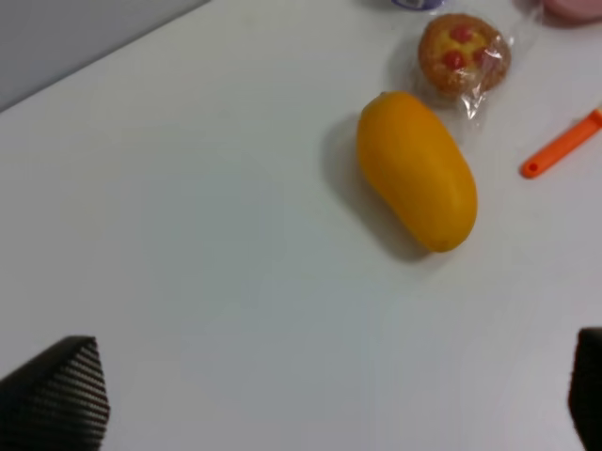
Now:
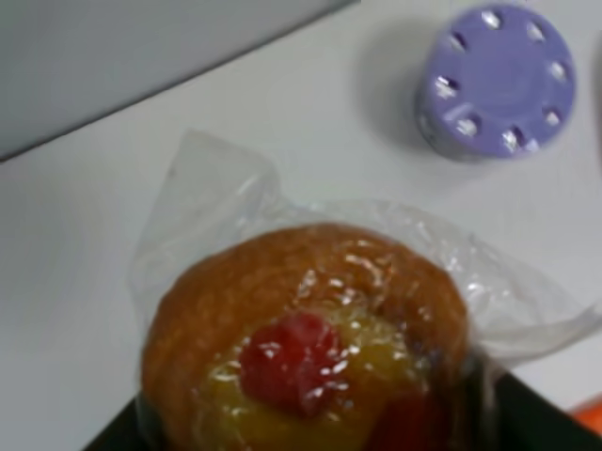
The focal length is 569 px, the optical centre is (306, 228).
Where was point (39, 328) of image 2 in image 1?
[221, 113]
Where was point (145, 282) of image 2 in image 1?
[280, 79]
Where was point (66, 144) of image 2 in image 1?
[213, 15]
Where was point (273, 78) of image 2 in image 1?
out of view
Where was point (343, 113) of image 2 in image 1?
out of view
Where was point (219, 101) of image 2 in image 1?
out of view
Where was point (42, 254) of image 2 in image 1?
[213, 73]
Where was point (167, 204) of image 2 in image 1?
[281, 38]
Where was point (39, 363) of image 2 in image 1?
[226, 132]
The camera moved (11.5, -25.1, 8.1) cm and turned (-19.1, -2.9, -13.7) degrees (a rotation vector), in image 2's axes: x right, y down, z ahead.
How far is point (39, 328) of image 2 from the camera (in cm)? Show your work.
Same point in image 1: (221, 113)
Lens distortion: small
With the camera's turn undone = (221, 113) rotated by (19.1, 2.9, 13.7) degrees = (299, -121)
Parallax in y = -121 − 328 = -449 px
Pixels from centre = -121 − 228 = -349 px
Depth = (focal length × move down − pixels from centre × move ahead) / parallax = (569 × (-25.1) − (-349) × 8.1) / (-449) = (-14281.9 − (-2826.9)) / (-449) = -11455 / (-449) = 25.5 cm
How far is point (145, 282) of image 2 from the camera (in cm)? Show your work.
Same point in image 1: (280, 79)
Lens distortion: small
With the camera's turn undone = (280, 79) rotated by (19.1, 2.9, 13.7) degrees = (374, -149)
Parallax in y = -149 − 282 = -431 px
Pixels from centre = -149 − 228 = -377 px
Depth = (focal length × move down − pixels from centre × move ahead) / parallax = (569 × (-25.1) − (-377) × 8.1) / (-431) = (-14281.9 − (-3053.7)) / (-431) = -11228.2 / (-431) = 26.1 cm
